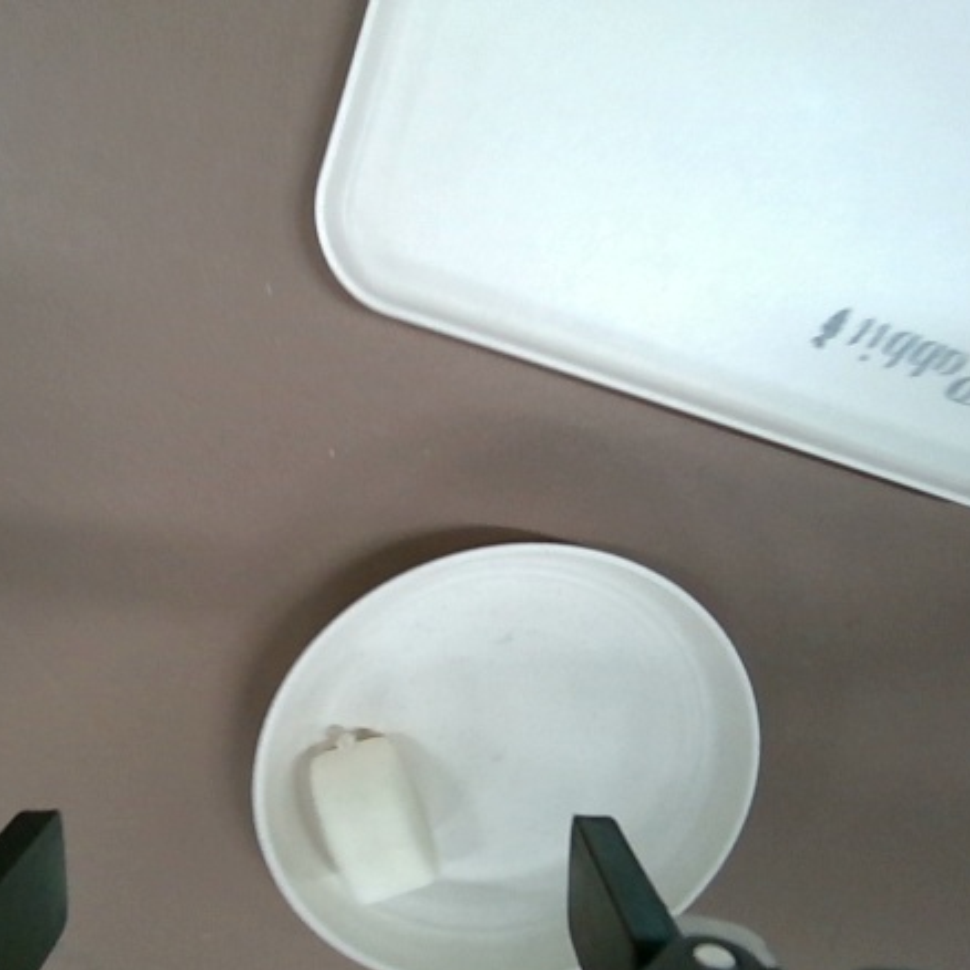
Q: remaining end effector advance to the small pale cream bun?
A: 14.5 cm
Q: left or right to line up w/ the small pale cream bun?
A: Right
